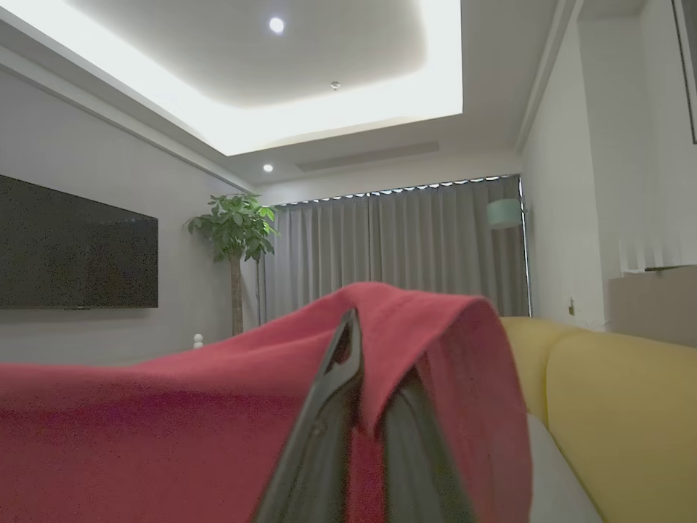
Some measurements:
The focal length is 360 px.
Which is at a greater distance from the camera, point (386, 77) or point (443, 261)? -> point (443, 261)
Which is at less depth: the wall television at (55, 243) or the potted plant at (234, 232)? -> the wall television
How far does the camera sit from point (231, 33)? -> about 241 centimeters
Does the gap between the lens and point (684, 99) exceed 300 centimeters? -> no
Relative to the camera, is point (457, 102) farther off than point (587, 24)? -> yes
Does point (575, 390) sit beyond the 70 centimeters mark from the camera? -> yes
